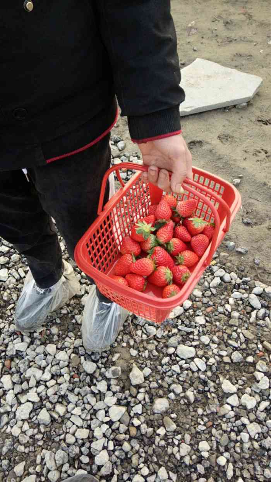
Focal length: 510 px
Prompt: Between the basket handle at (145, 169) and the shoe at (43, 300), what's closest to the camera? Answer in a sentence.
Response: The closer one is the basket handle.

Prompt: In this picture, how far from the camera is the jacket cuff at (154, 125) (centimetres)? Answer in a sentence.
Response: The depth is 80.6 cm.

Prompt: Teleop here, how wide is the shoe at (43, 300) so I can set the jaws (centimetres)? Answer in a sentence.
Response: My estimate is 10.3 cm.

